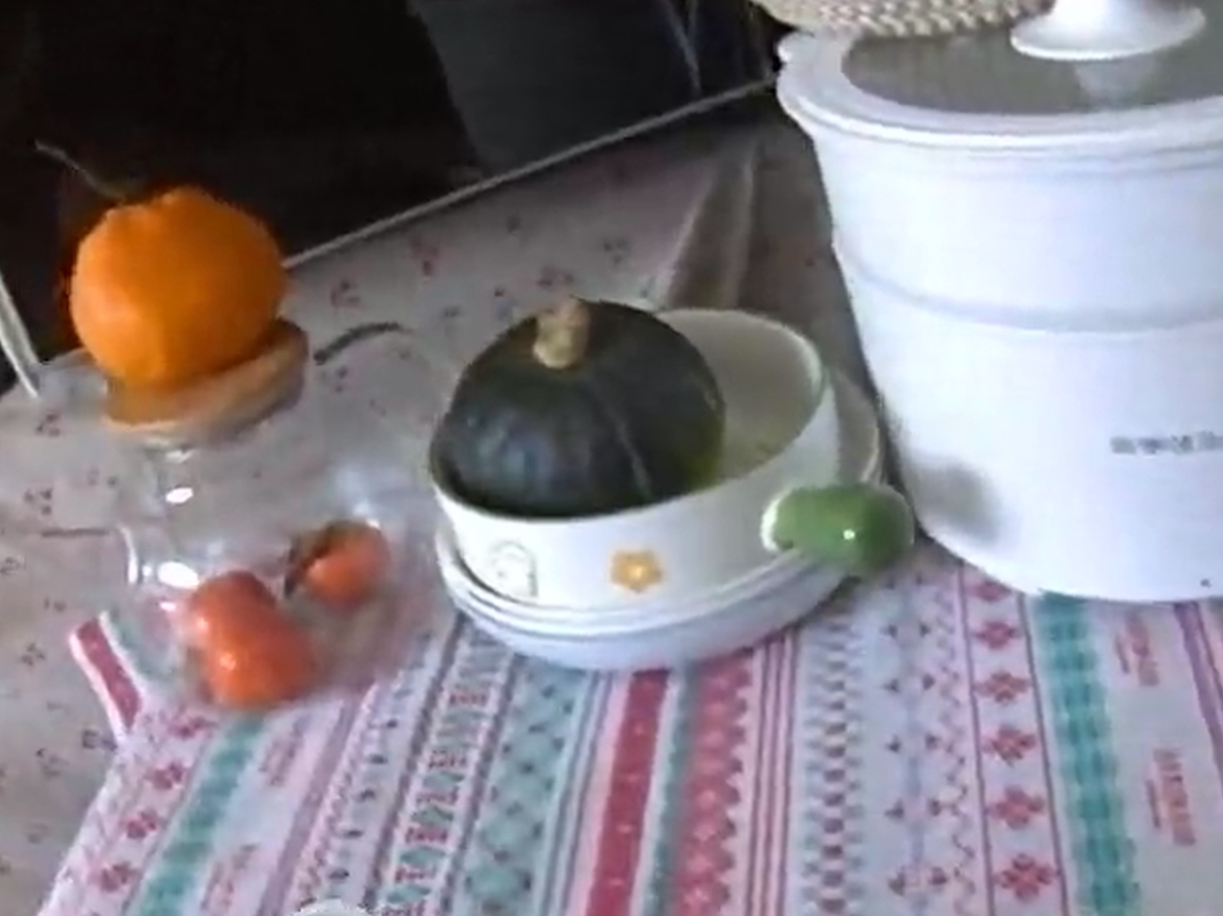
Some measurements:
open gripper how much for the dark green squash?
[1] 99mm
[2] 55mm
[1] 99mm
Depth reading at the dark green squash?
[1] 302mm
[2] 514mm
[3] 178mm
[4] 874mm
[2] 514mm
